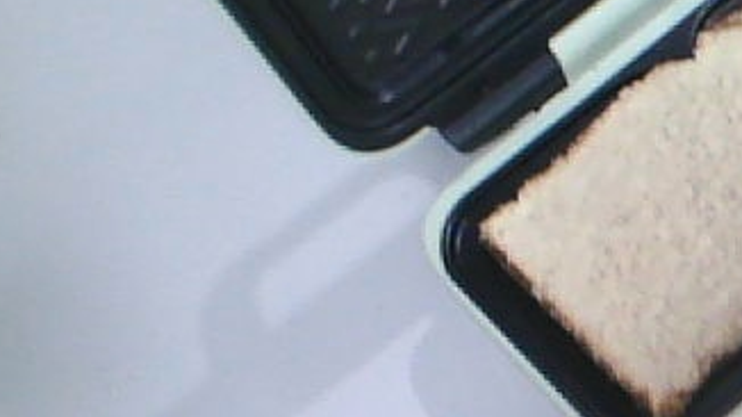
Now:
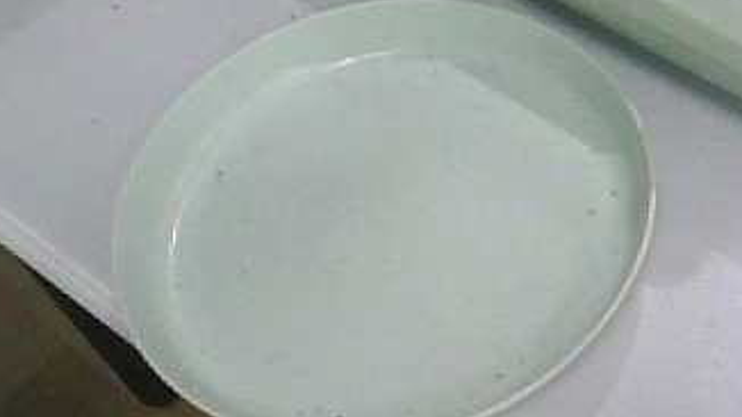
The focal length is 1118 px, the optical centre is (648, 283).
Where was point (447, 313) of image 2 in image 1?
out of view
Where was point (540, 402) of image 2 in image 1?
out of view
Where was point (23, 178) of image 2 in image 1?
out of view
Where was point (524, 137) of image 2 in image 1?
out of view
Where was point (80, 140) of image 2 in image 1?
out of view
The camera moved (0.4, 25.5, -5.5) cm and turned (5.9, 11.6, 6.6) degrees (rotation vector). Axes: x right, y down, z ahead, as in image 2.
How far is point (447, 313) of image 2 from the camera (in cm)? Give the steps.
Same point in image 1: out of view, so can't triangulate
Estimated depth ≈ 38.2 cm
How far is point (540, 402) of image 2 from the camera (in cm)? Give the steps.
Same point in image 1: out of view, so can't triangulate
Estimated depth ≈ 36.9 cm
